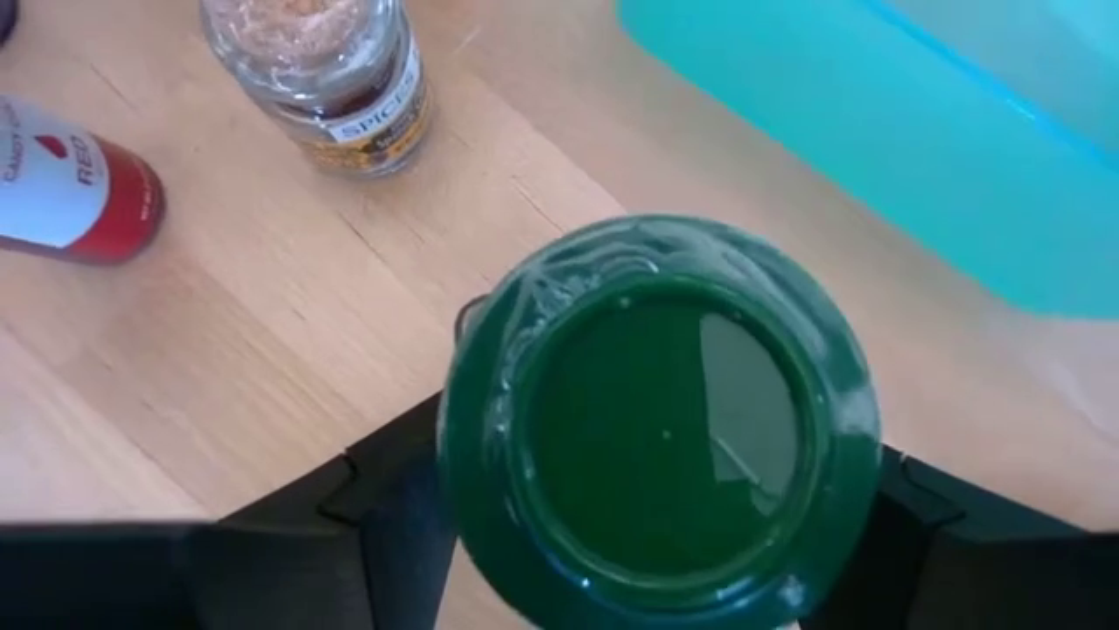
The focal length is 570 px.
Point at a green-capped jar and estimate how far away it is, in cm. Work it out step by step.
Pixel: (661, 420)
Edge pixels: (437, 422), (880, 422)
Span in the image = 880 − 437 = 443 px
Actual span ≈ 5.1 cm
Depth = focal length × actual span / span in the image = 570 × 5.1 / 443 = 6.6 cm
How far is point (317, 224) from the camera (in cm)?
16.2
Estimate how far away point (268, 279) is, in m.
0.160
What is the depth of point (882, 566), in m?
0.066
